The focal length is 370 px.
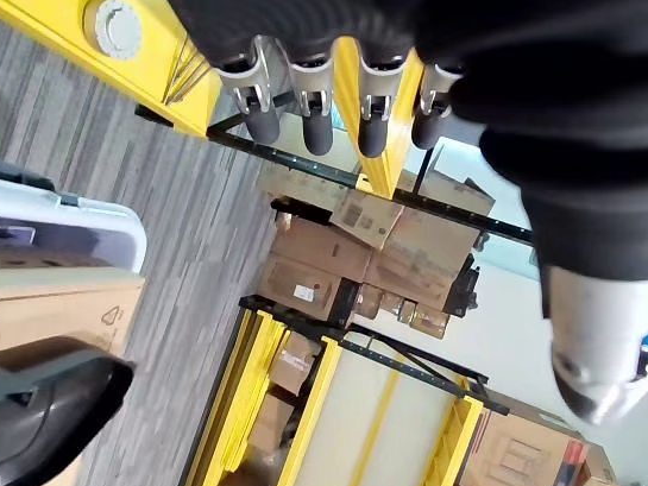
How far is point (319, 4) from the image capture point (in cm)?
7.1

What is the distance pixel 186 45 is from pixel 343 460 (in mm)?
2070

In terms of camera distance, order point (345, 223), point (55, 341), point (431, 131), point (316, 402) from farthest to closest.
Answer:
point (316, 402) > point (345, 223) > point (55, 341) > point (431, 131)

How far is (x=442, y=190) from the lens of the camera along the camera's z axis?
4.636 feet

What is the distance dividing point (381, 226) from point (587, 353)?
1.219 m

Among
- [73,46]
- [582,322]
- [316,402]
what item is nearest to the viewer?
[582,322]

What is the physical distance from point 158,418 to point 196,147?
106.0 cm

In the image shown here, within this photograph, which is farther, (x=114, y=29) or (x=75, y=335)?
(x=114, y=29)

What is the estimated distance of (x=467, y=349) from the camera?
193.6 cm

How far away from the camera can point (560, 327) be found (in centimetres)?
15.4

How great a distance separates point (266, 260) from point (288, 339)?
1.320ft

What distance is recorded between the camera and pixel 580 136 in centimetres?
8.0

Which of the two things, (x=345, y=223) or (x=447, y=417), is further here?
(x=447, y=417)

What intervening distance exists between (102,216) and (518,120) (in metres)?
0.431

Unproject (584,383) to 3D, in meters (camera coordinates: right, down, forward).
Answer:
(0.126, 0.068, 0.175)

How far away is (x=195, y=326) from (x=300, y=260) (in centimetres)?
56.9

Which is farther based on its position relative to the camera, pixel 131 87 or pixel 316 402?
pixel 316 402

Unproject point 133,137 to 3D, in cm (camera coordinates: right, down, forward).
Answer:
(-45.2, -25.2, 89.1)

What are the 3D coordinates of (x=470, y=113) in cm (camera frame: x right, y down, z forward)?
(3.8, -3.4, 9.5)

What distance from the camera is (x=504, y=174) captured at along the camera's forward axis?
10.6cm

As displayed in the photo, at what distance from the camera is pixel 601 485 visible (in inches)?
58.02

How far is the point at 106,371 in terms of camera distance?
384mm

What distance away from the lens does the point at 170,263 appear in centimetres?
117.3
